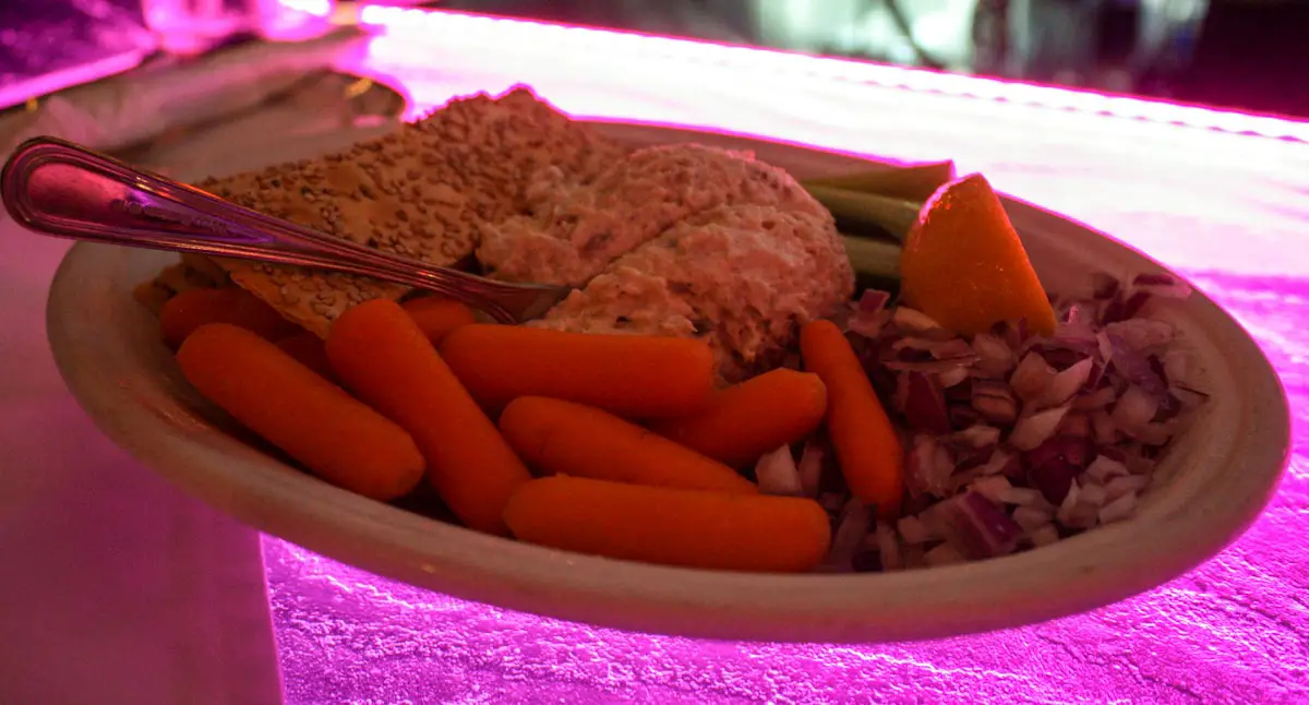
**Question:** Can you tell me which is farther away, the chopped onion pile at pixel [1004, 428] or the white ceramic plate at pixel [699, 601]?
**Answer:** the chopped onion pile

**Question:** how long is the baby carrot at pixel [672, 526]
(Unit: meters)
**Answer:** 0.059 m

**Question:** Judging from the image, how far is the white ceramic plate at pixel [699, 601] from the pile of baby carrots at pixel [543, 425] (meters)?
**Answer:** 0.062 m

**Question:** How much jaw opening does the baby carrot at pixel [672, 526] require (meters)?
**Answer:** 0.013 m

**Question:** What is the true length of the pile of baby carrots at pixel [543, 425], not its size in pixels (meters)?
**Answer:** 0.150 m

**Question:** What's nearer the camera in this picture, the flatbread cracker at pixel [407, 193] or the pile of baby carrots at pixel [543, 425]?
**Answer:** the pile of baby carrots

